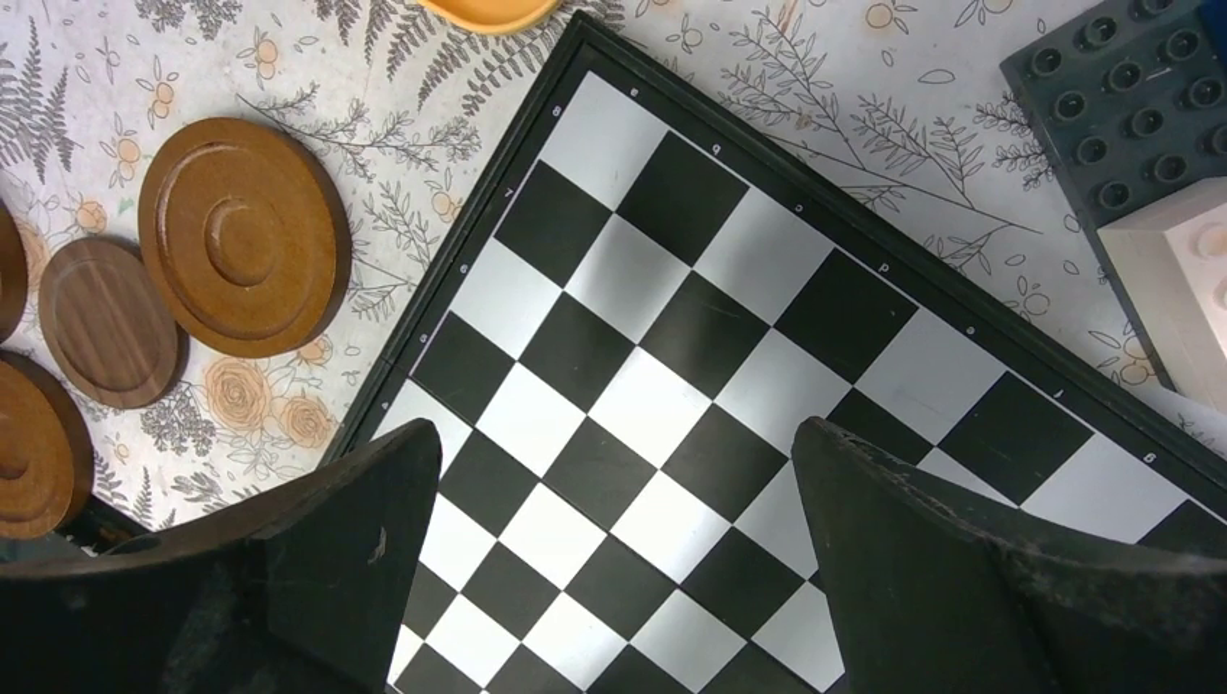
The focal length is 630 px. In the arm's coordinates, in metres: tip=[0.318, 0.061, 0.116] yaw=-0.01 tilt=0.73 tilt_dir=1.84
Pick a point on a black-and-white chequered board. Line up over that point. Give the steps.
Black-and-white chequered board: pixel (724, 333)
Where the gripper would land: (677, 359)
Error right in the image ≈ 0.017 m
Error up in the image ≈ 0.011 m
Image right, in the arm's axes = (cos(yaw), sin(yaw)) = (cos(-0.01), sin(-0.01)) = (1.000, -0.010)
Image up, in the arm's axes = (-sin(yaw), cos(yaw)) = (0.010, 1.000)
Move = error right * image right + error up * image up = 0.017 * (1.000, -0.010) + 0.011 * (0.010, 1.000) = (0.017, 0.011) m
Goal = tip + move = (0.318, 0.061) + (0.017, 0.011) = (0.335, 0.072) m
Length of the move = sqrt(0.017^2 + 0.011^2) = 0.02025 m
Lined up to begin with (within 0.02 m)? 0.02025 >= 0.02, so no
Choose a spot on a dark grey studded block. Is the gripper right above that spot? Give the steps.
Dark grey studded block: pixel (1129, 87)
Where the gripper would land: (677, 359)
Error right in the image ≈ 0.141 m
Error up in the image ≈ 0.091 m
Image right, in the arm's axes = (cos(yaw), sin(yaw)) = (cos(-0.01), sin(-0.01)) = (1.000, -0.010)
Image up, in the arm's axes = (-sin(yaw), cos(yaw)) = (0.010, 1.000)
Move = error right * image right + error up * image up = 0.141 * (1.000, -0.010) + 0.091 * (0.010, 1.000) = (0.142, 0.090) m
Goal = tip + move = (0.318, 0.061) + (0.142, 0.090) = (0.460, 0.151) m
Length of the move = sqrt(0.142^2 + 0.090^2) = 0.168 m
Lined up (within 0.02 m)? 0.168 >= 0.02, so no
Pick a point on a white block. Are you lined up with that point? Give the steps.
White block: pixel (1187, 289)
Where the gripper would land: (677, 359)
Error right in the image ≈ 0.147 m
Error up in the image ≈ 0.030 m
Image right, in the arm's axes = (cos(yaw), sin(yaw)) = (cos(-0.01), sin(-0.01)) = (1.000, -0.010)
Image up, in the arm's axes = (-sin(yaw), cos(yaw)) = (0.010, 1.000)
Move = error right * image right + error up * image up = 0.147 * (1.000, -0.010) + 0.030 * (0.010, 1.000) = (0.147, 0.029) m
Goal = tip + move = (0.318, 0.061) + (0.147, 0.029) = (0.465, 0.090) m
Length of the move = sqrt(0.147^2 + 0.029^2) = 0.150 m
Lined up (within 0.02 m)? 0.150 >= 0.02, so no
